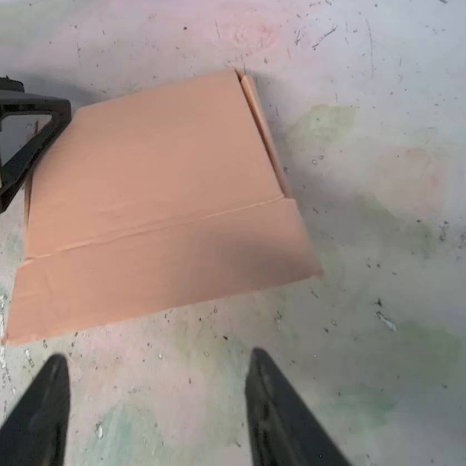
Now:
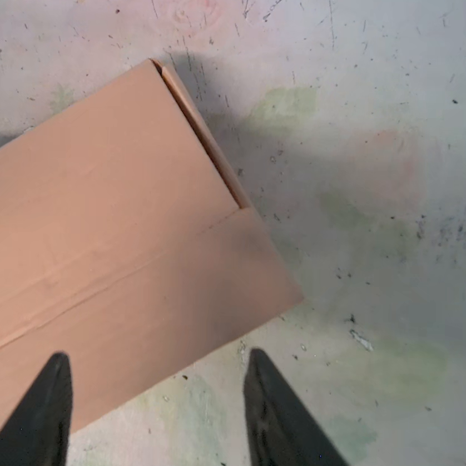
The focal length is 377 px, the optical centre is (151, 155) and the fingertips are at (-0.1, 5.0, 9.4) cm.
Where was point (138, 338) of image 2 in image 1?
[180, 270]
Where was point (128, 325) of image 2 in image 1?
[174, 258]
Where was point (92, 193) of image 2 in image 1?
[165, 159]
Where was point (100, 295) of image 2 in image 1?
[154, 232]
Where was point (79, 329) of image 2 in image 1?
[132, 252]
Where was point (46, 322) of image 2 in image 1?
[107, 241]
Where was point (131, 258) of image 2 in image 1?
[186, 212]
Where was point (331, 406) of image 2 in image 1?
[356, 375]
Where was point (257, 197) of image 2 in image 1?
[298, 191]
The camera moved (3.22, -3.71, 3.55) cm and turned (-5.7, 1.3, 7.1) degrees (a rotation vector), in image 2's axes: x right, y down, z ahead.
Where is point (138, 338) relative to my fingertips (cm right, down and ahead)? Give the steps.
In image 1: (180, 270)
Lens distortion: small
With the camera's turn undone = (180, 270) rotated by (5.7, -1.3, -7.1) degrees = (182, 226)
Disparity in y = 226 − 338 = -112 px
Pixels from centre = 226 − 155 = 71 px
Depth = (focal length × move down − pixels from centre × move ahead) / disparity = (377 × (-3.71) − 71 × 3.55) / (-112) = (-1398.67 − 252.05) / (-112) = -1650.72 / (-112) = 14.7 cm
Right of the camera ≈ -0.5 cm
Down from the camera ≈ 6.7 cm
From the fingertips = (right, down, depth) − fingertips = (-0.5, 6.7, 14.7) − (-0.1, 5.0, 9.4) = (-0.4, 1.7, 5.3) cm
If I closed now, would that point be between the fingertips? no
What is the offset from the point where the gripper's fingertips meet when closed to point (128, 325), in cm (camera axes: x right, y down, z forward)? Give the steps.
In image 1: (174, 258)
Lens distortion: small
With the camera's turn undone = (174, 258) rotated by (5.7, -1.3, -7.1) degrees = (175, 216)
Disparity in y = 216 − 325 = -109 px
Pixels from centre = 216 − 155 = 61 px
Depth = (focal length × move down − pixels from centre × move ahead) / disparity = (377 × (-3.71) − 61 × 3.55) / (-109) = (-1398.67 − 216.55) / (-109) = -1615.22 / (-109) = 14.8 cm
Right of the camera ≈ -0.9 cm
Down from the camera ≈ 6.3 cm
From the fingertips = (right, down, depth) − fingertips = (-0.9, 6.3, 14.8) − (-0.1, 5.0, 9.4) = (-0.8, 1.3, 5.4) cm
If I closed now, would that point be between the fingertips? no
